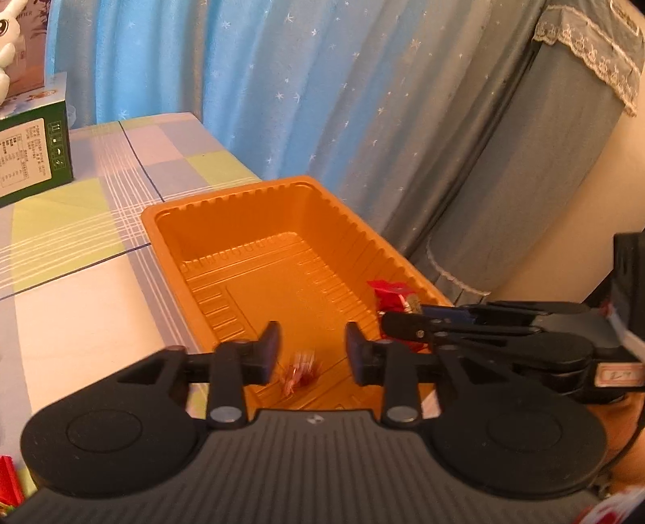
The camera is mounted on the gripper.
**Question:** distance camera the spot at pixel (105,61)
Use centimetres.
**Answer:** 43.2 cm

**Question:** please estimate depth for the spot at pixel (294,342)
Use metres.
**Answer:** 0.272 m

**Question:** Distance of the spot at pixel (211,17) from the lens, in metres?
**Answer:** 0.478 m

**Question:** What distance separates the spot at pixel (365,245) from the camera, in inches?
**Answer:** 12.6 in

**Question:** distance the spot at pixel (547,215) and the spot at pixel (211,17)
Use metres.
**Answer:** 1.158 m

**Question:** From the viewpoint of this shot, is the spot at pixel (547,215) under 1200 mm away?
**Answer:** Yes

